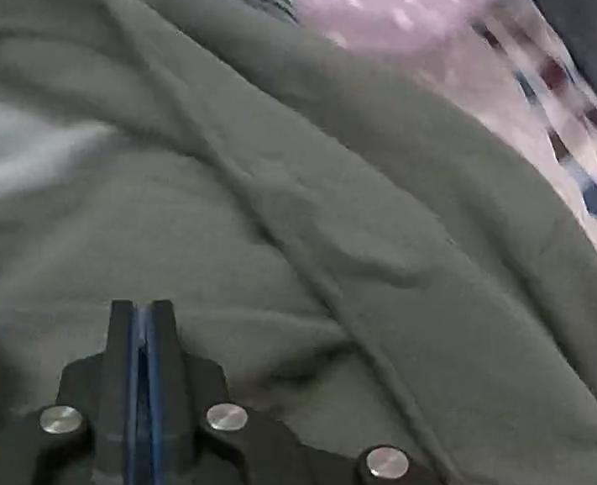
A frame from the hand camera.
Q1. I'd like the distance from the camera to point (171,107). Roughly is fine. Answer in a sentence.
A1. From where the picture was taken, point (171,107) is about 16 centimeters away.

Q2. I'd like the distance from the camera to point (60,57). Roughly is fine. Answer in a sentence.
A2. From where the picture was taken, point (60,57) is about 17 centimeters away.

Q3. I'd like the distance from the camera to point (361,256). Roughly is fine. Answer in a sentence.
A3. From where the picture was taken, point (361,256) is about 15 centimeters away.

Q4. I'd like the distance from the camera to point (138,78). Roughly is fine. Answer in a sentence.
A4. From where the picture was taken, point (138,78) is about 17 centimeters away.

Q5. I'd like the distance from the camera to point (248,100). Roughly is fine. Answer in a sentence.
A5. From where the picture was taken, point (248,100) is about 16 centimeters away.

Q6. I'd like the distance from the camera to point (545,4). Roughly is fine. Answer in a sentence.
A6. From where the picture was taken, point (545,4) is about 43 centimeters away.

